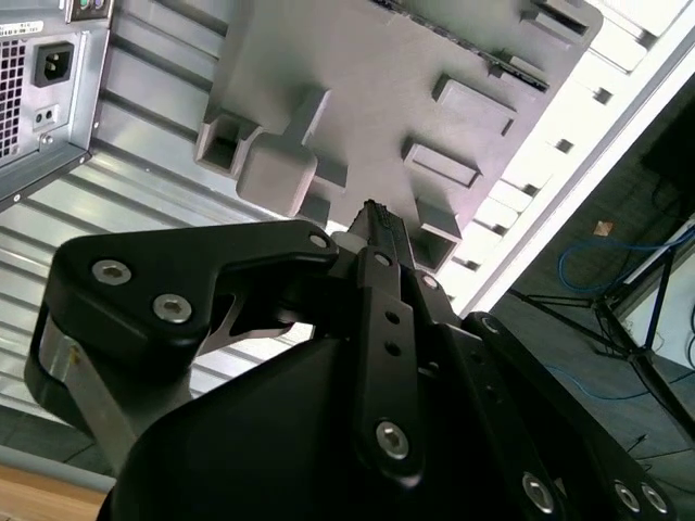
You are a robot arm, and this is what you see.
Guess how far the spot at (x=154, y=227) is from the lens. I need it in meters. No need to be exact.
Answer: It's roughly 0.37 meters from the lens.
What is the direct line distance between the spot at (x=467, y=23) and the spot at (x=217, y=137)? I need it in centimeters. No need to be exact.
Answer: Around 18 centimeters, point to point.
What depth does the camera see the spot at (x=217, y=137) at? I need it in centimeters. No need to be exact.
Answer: Its depth is about 30 centimeters.
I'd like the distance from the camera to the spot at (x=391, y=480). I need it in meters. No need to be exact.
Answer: 0.06 meters, roughly.
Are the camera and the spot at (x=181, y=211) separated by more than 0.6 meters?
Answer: No.
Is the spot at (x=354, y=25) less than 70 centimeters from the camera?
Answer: Yes.
